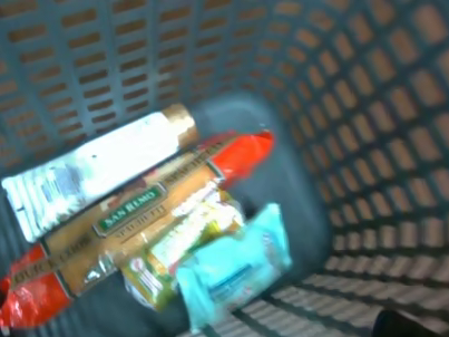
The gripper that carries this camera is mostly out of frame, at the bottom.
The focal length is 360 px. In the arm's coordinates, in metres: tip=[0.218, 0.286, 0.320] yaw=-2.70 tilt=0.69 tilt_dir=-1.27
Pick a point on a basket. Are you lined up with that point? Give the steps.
Basket: at (397, 167)
Where the gripper would land, going straight down: (143, 297)
Offset right in the image ≈ 0.211 m
Offset up in the image ≈ 0.109 m
Image right, in the arm's axes = (cos(yaw), sin(yaw)) = (cos(-2.70), sin(-2.70)) = (-0.904, -0.427)
Image up, in the arm's axes = (-sin(yaw), cos(yaw)) = (0.427, -0.904)
Move = offset right × image right + offset up × image up = 0.211 × (-0.904, -0.427) + 0.109 × (0.427, -0.904) = (-0.144, -0.189) m
New position = tip + move = (0.218, 0.286) + (-0.144, -0.189) = (0.074, 0.097) m
Length of the move = √((-0.144)² + (-0.189)²) = 0.238 m
Lined up (within 0.02 m)? 0.238 ≥ 0.02, so no
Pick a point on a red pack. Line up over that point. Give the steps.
Red pack: at (119, 218)
Where the gripper would land, going straight down: (143, 297)
Offset right in the image ≈ -0.025 m
Offset up in the image ≈ 0.076 m
Image right, in the arm's axes = (cos(yaw), sin(yaw)) = (cos(-2.70), sin(-2.70)) = (-0.904, -0.427)
Image up, in the arm's axes = (-sin(yaw), cos(yaw)) = (0.427, -0.904)
Move = offset right × image right + offset up × image up = -0.025 × (-0.904, -0.427) + 0.076 × (0.427, -0.904) = (0.055, -0.058) m
New position = tip + move = (0.218, 0.286) + (0.055, -0.058) = (0.273, 0.228) m
Length of the move = √(0.055² + (-0.058)²) = 0.080 m
Lined up already (within 0.02 m)? 0.080 ≥ 0.02, so no
